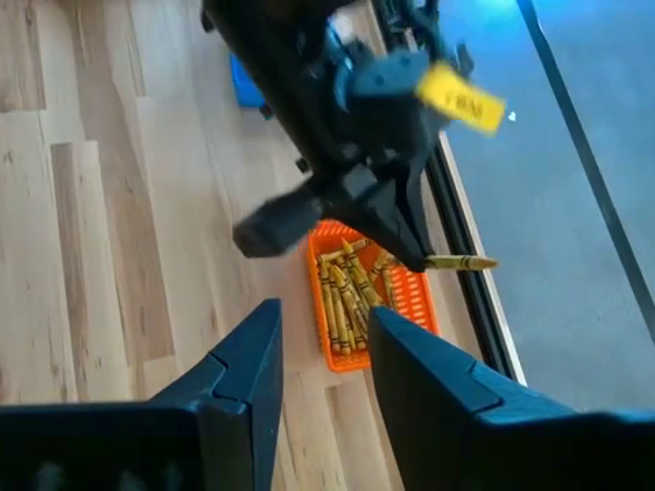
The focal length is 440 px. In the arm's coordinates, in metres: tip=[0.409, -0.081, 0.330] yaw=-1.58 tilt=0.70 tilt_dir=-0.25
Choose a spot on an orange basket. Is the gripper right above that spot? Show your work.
Orange basket: at (412, 298)
Going straight down, the gripper lands at: (232, 374)
Offset right in the picture ~ 0.174 m
Offset up in the picture ~ 0.076 m
Picture right, in the arm's axes = (cos(yaw), sin(yaw)) = (cos(-1.58), sin(-1.58)) = (-0.009, -1.000)
Picture up, in the arm's axes = (-sin(yaw), cos(yaw)) = (1.000, -0.009)
Move = offset right * picture right + offset up * picture up = 0.174 * (-0.009, -1.000) + 0.076 * (1.000, -0.009) = (0.074, -0.175) m
New position = tip + move = (0.409, -0.081) + (0.074, -0.175) = (0.483, -0.256) m
Distance to move = sqrt(0.074**2 + (-0.175)**2) = 0.190 m
Lined up (within 0.02 m)? 0.190 >= 0.02, so no
